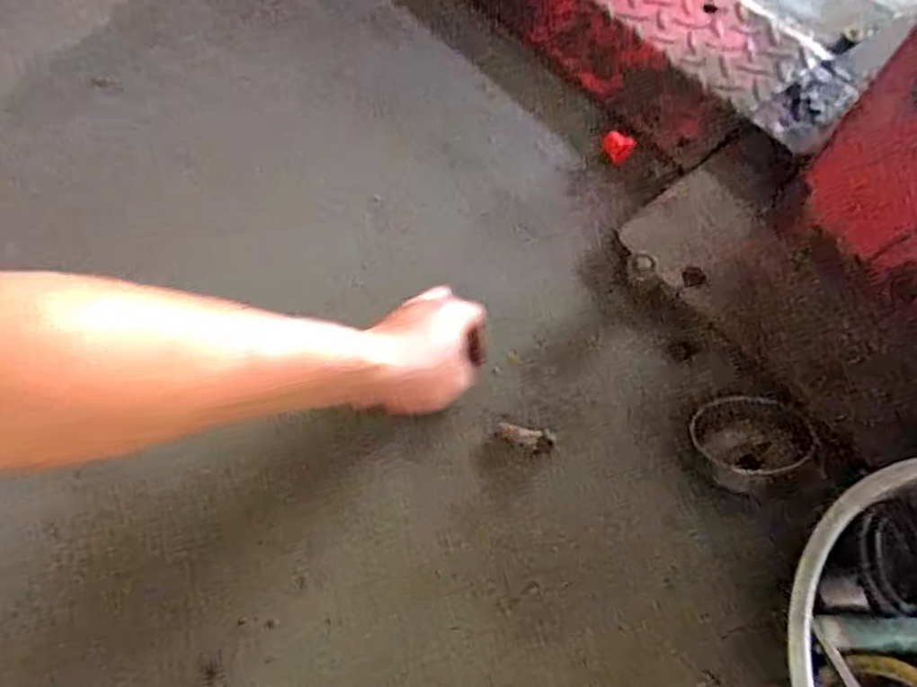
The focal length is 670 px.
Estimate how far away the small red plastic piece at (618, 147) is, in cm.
65.5
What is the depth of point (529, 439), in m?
0.51
